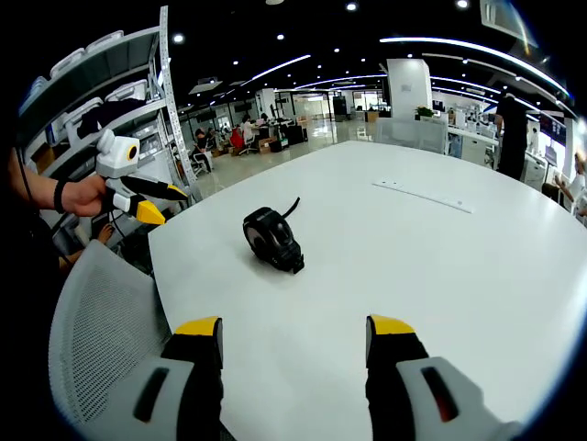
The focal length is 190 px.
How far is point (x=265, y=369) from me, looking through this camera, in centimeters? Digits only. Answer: 17.0
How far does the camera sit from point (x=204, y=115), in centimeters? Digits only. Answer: 483.7
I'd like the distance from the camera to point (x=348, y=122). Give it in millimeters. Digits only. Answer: 4902
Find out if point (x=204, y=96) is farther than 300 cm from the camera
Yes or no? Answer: Yes
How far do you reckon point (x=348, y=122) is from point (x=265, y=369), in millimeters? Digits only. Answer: 5894
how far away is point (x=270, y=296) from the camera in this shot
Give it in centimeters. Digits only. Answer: 26.0
